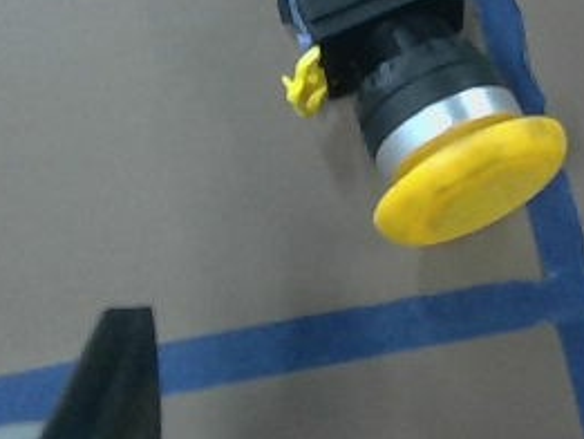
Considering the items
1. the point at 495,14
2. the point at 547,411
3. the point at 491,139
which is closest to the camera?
the point at 491,139

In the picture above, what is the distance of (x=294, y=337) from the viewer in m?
0.213

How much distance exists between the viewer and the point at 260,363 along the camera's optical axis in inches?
8.34

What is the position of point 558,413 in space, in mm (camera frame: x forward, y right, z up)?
(204, 51, -37)

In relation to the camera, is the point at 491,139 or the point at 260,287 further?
the point at 260,287

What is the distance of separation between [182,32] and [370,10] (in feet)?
0.177

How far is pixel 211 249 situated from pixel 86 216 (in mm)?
28

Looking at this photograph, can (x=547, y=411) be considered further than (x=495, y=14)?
No

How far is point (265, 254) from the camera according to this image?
0.218 metres

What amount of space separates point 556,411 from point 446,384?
0.021 meters

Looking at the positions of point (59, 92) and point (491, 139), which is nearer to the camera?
point (491, 139)

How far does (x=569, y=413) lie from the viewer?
8.01 inches

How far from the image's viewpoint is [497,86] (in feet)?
0.635

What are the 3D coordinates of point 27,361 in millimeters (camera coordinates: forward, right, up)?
(217, -52, -28)

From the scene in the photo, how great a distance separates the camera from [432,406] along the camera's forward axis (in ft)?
0.677

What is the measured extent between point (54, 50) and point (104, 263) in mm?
51

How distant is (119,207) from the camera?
22.4cm

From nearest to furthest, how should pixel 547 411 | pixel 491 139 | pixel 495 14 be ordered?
pixel 491 139
pixel 547 411
pixel 495 14

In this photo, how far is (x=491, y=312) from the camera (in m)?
0.210

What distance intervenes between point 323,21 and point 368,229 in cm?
4.5

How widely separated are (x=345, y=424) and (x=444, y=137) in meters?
0.060

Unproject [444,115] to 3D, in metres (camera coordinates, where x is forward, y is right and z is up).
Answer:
(0.189, 0.028, 0.019)

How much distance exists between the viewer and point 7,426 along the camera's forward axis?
8.34 inches
